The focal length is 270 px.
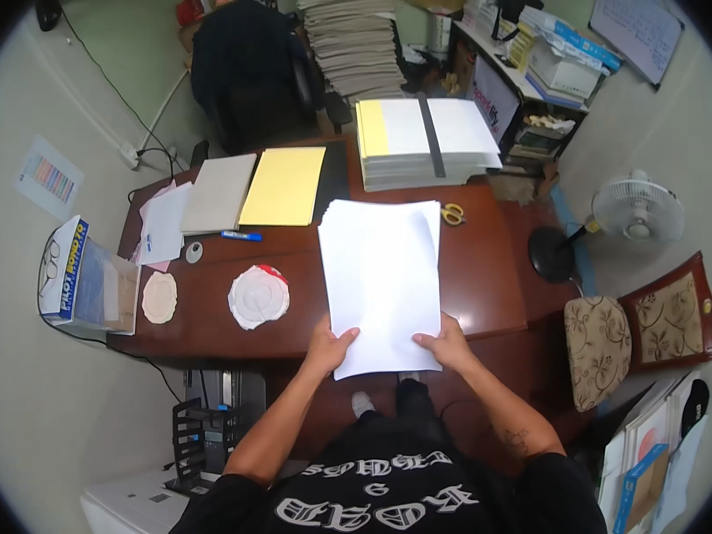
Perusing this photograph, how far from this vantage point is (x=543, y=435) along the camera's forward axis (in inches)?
10.87

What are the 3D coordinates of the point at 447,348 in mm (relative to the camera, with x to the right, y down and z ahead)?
(150, 132, 416)

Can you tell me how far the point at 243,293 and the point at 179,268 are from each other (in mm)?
268

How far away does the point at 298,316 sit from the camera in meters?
0.653

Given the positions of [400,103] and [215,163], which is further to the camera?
[215,163]

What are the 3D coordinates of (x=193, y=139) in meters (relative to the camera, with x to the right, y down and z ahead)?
(-0.872, -0.691, 1.159)

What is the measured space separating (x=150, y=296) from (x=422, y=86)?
223.7cm

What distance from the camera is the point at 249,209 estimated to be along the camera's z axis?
0.746m

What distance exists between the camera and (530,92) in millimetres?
932

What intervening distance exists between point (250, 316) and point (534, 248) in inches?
59.35

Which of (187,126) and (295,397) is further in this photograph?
(187,126)

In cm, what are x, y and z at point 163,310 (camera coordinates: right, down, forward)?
(-58.1, 13.0, 67.0)

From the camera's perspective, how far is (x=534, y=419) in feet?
0.990

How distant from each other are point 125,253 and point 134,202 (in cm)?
25.6

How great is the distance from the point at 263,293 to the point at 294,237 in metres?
0.169

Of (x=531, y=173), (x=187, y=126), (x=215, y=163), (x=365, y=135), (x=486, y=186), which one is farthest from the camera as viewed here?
(x=531, y=173)

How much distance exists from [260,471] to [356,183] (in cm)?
69.7

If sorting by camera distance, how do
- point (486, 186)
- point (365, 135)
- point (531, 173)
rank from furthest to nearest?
point (531, 173)
point (486, 186)
point (365, 135)

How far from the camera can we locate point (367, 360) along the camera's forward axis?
0.482 metres

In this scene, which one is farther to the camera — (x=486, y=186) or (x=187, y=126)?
(x=187, y=126)

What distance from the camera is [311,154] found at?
31.22 inches

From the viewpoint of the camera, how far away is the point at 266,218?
2.398ft

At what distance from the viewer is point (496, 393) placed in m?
0.348
